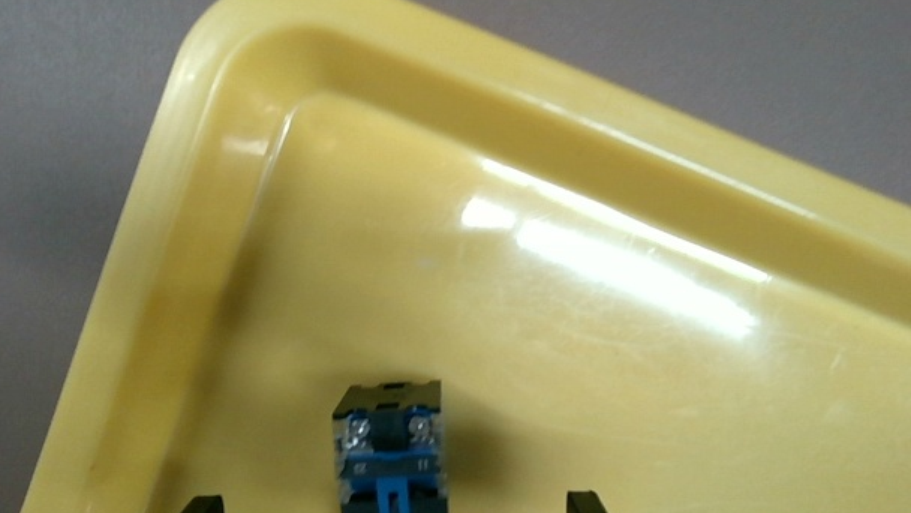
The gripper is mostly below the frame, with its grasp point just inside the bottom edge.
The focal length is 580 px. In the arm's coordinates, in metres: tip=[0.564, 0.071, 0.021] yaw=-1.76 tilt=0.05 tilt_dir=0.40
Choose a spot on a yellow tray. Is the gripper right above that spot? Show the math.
Yellow tray: pixel (657, 311)
Going straight down, the gripper lands at: (396, 506)
Offset right in the image ≈ 0.080 m
Offset up in the image ≈ 0.053 m
Image right, in the arm's axes = (cos(yaw), sin(yaw)) = (cos(-1.76), sin(-1.76)) = (-0.188, -0.982)
Image up, in the arm's axes = (-sin(yaw), cos(yaw)) = (0.982, -0.188)
Move = offset right * image right + offset up * image up = 0.080 * (-0.188, -0.982) + 0.053 * (0.982, -0.188) = (0.037, -0.089) m
New position = tip + move = (0.564, 0.071) + (0.037, -0.089) = (0.601, -0.018) m
Length of the move = sqrt(0.037^2 + (-0.089)^2) = 0.096 m
Lined up (within 0.02 m)? 0.096 >= 0.02, so no
